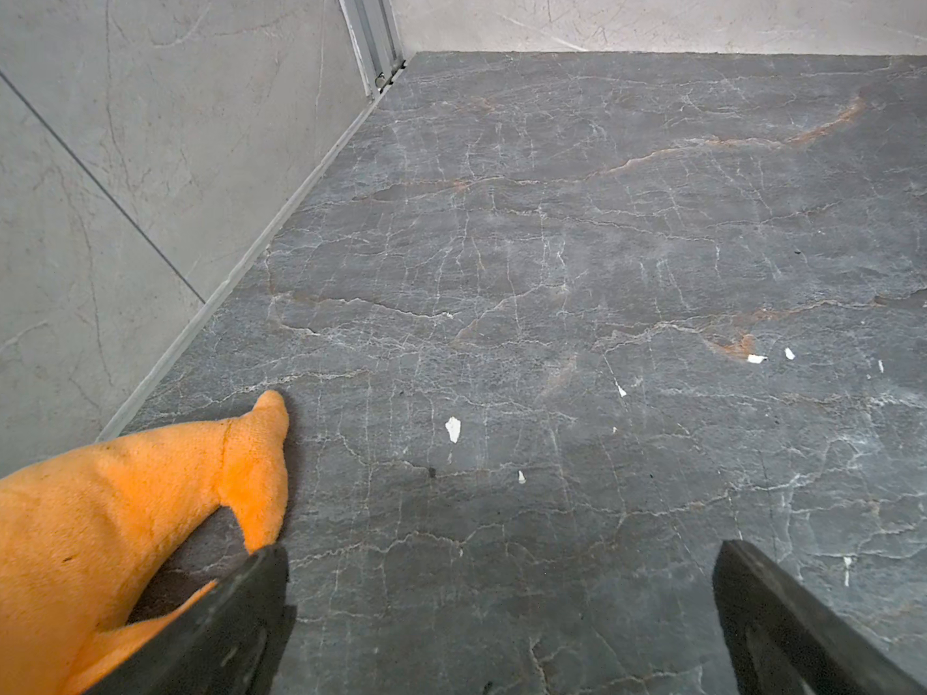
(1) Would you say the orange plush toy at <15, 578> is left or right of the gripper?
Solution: Left
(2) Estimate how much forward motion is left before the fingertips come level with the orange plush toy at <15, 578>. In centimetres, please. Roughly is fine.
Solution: 1 cm
